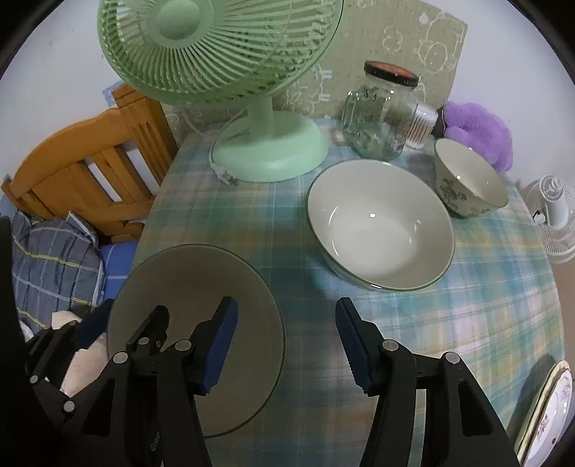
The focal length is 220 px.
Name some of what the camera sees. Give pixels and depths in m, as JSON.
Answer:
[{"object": "smaller floral-patterned bowl", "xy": [467, 179], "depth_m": 0.232}, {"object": "pastel plaid tablecloth", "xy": [467, 305], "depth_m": 0.177}, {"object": "dark lid", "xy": [391, 73], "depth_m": 0.171}, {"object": "mint-green desk fan", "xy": [252, 72], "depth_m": 0.127}]

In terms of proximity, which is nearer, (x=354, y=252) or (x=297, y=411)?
(x=297, y=411)

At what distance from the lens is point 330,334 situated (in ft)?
0.58

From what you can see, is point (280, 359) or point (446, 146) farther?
point (446, 146)

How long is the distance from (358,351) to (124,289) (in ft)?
0.50

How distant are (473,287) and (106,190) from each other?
822mm

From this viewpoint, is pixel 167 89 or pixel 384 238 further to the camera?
pixel 384 238

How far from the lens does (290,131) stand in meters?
0.29

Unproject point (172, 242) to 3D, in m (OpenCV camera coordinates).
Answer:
(-0.127, -0.004, 0.226)

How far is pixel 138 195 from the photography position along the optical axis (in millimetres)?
482

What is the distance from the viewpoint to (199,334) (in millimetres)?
80

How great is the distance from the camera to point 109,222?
1.875ft

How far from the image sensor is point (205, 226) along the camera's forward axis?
9.27 inches

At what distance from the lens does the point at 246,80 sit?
13.6 centimetres

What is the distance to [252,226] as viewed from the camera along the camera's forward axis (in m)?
0.23

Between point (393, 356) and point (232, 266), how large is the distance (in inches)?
4.15

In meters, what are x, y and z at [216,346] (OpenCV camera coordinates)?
(-0.027, 0.039, 0.077)

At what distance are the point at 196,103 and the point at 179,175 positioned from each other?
0.14 meters
